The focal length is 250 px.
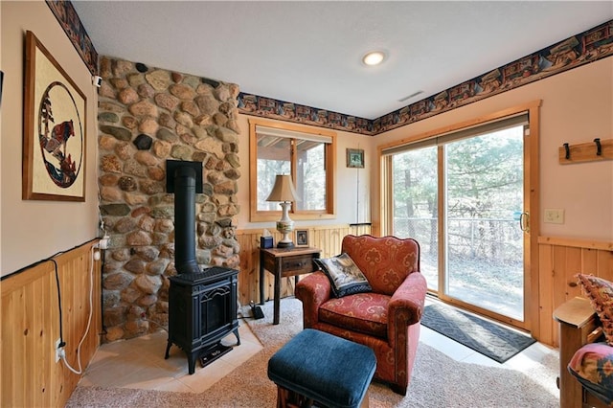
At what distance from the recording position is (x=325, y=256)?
11.6 ft

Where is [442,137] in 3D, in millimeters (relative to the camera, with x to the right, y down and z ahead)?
(1579, -776, 2947)

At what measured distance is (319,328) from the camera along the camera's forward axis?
6.24 ft

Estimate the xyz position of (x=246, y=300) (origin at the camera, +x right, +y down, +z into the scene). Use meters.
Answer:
(-0.71, 1.14, 2.99)

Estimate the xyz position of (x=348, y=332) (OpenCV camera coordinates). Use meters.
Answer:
(0.29, 0.91, 1.78)

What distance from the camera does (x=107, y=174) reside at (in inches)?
86.8

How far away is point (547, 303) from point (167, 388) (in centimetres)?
303

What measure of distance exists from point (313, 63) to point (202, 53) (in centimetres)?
96

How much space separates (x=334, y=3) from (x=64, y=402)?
2.94 meters

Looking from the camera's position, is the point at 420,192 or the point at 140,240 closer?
the point at 140,240

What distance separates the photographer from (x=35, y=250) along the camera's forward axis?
1.20 m

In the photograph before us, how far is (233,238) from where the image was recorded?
2.76 metres

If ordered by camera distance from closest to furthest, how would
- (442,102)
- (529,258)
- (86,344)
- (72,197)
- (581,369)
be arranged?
(581,369) < (72,197) < (86,344) < (529,258) < (442,102)

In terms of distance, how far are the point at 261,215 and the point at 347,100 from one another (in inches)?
70.3

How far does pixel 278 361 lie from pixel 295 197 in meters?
1.83

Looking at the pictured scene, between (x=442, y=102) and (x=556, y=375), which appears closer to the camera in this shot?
(x=556, y=375)

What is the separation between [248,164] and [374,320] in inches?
83.9

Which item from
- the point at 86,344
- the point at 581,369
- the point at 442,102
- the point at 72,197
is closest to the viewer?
the point at 581,369

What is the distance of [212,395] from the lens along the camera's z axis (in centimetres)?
161

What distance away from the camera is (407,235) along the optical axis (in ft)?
11.6

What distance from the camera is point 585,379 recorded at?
1160 millimetres

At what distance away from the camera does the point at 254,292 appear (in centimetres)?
303

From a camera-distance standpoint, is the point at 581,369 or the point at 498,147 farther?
the point at 498,147
